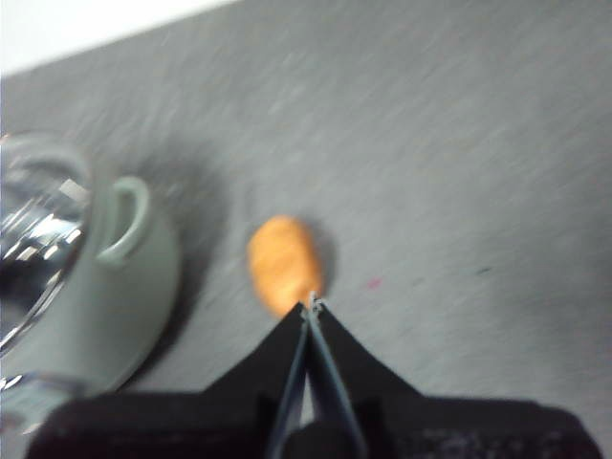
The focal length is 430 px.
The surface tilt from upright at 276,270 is 80°.
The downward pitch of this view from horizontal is 55°.
